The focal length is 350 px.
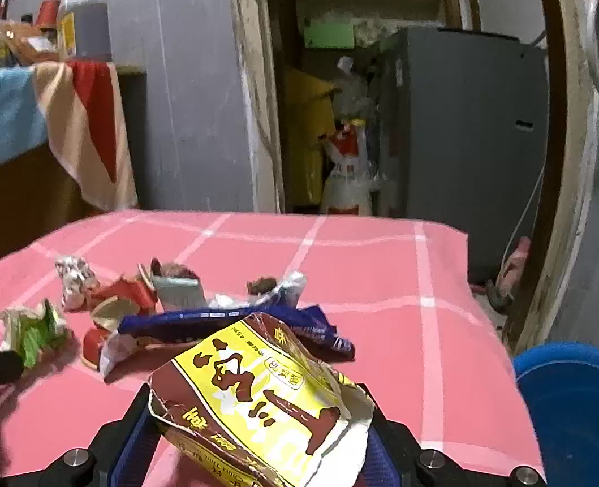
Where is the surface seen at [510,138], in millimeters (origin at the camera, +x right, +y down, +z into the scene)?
(668, -352, 917)

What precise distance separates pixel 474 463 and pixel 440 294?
11.9 cm

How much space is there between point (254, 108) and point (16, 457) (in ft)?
2.196

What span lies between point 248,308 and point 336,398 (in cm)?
8.0

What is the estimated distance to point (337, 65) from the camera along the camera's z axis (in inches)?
59.51

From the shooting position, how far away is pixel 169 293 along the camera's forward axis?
19.8 cm

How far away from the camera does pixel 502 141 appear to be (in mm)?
924

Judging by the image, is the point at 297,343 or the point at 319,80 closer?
the point at 297,343

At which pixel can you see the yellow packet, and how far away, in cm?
(264, 419), 9.0 cm

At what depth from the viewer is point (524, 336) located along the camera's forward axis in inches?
31.17

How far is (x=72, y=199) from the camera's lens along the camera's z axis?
442 millimetres

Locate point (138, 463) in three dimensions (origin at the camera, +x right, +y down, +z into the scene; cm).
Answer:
(-4.1, 5.7, 7.1)

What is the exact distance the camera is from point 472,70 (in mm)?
851

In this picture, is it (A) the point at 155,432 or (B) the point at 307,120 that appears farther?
(B) the point at 307,120

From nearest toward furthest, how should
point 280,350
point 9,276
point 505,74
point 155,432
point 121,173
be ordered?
point 155,432 < point 280,350 < point 9,276 < point 121,173 < point 505,74

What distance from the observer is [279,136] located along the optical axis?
2.370 feet

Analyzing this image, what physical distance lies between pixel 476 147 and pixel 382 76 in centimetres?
50.3

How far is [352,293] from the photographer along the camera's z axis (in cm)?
24.0
